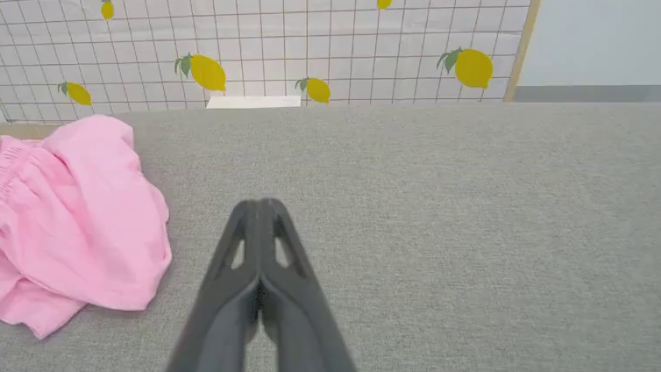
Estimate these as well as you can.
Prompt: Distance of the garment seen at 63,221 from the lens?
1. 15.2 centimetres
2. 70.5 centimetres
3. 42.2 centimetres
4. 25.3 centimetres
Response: 4

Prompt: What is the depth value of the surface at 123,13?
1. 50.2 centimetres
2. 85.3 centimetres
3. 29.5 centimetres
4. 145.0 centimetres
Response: 2

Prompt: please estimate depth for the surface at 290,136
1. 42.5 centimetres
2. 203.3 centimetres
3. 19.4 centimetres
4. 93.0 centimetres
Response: 1

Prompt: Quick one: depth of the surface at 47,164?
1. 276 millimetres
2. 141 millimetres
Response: 1

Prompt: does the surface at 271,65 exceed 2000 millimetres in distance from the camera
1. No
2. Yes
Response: 1

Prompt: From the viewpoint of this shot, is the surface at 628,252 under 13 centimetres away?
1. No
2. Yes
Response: 1

